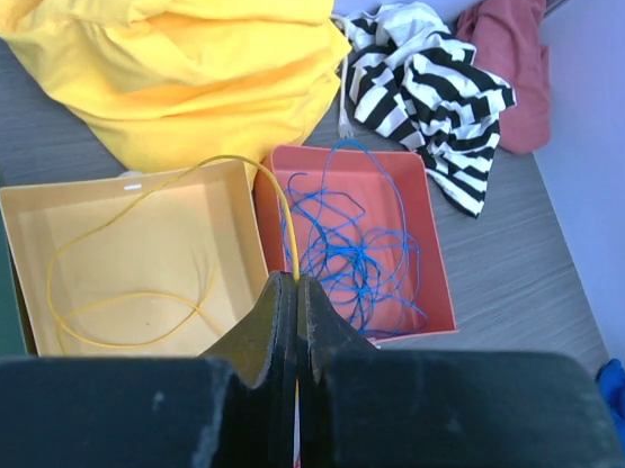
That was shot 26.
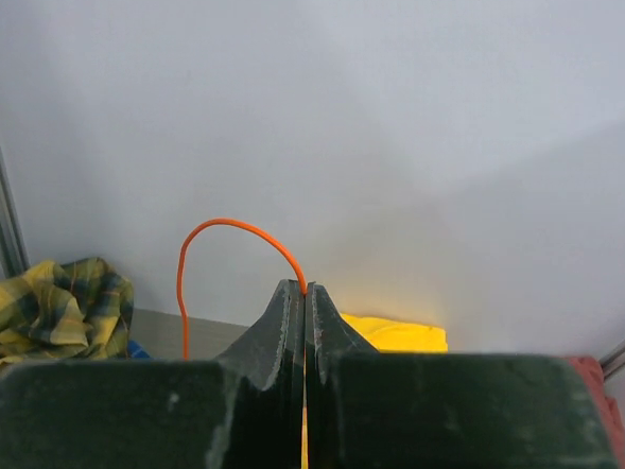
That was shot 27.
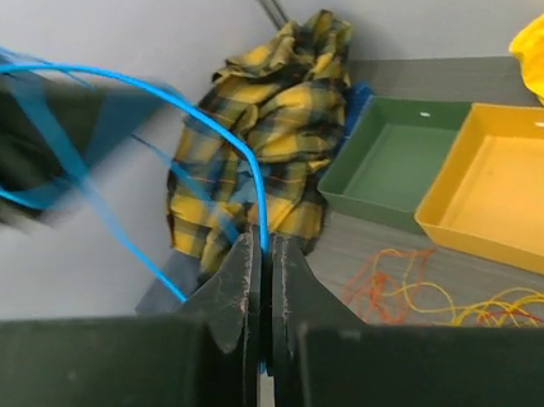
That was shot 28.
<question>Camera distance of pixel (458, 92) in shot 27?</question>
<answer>About 0.537 m</answer>
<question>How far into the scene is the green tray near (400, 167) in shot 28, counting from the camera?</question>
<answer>About 0.789 m</answer>
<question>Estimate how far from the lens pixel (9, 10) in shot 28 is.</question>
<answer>About 0.724 m</answer>
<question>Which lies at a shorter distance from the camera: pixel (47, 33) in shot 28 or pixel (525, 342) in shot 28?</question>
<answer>Pixel (525, 342) in shot 28</answer>
